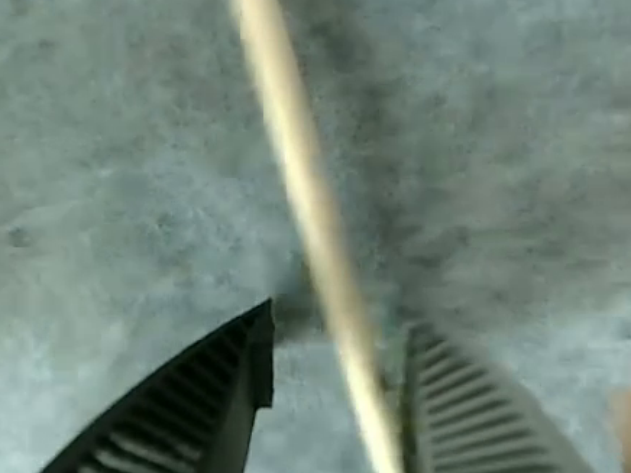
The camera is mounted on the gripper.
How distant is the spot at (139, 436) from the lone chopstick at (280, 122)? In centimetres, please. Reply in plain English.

They're about 5.2 centimeters apart.

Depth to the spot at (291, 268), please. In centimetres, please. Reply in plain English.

I'd say 11.9 centimeters.

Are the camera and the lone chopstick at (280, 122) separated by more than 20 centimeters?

No

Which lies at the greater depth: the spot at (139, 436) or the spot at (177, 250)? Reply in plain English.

The spot at (177, 250).

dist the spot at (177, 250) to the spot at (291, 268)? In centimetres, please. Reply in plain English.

~2.1 centimeters

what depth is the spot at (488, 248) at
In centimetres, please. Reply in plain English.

About 11.3 centimeters.

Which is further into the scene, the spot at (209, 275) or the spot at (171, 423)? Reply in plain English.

The spot at (209, 275) is the farther one.

